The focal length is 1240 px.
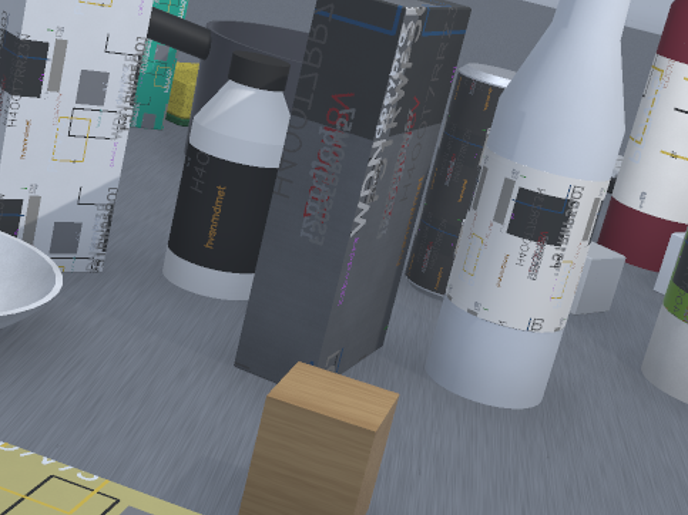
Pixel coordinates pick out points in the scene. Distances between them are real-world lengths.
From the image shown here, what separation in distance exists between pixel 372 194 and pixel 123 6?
15.7 centimetres

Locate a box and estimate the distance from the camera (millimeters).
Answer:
(351, 177), 521 millimeters

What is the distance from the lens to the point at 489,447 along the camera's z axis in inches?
21.37

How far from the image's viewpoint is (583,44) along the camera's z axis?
552 mm

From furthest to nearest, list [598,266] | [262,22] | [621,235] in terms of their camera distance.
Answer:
[262,22], [621,235], [598,266]

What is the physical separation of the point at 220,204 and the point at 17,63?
4.76 inches

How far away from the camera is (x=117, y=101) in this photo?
605 mm

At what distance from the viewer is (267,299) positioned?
547mm

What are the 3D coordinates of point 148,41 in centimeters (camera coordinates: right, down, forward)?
(-14.7, -16.3, 94.0)

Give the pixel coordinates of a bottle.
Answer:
(230, 181)

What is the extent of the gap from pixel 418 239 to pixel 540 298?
6.48 inches

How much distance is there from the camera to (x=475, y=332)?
0.583 meters

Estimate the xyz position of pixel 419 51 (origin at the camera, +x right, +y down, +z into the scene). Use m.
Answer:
(0.032, -0.088, 0.532)

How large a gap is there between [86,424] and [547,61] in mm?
256

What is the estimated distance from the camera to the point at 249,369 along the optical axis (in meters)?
0.557

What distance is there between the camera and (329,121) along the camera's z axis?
520 mm

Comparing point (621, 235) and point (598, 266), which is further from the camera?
point (621, 235)

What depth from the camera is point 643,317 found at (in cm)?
79.2
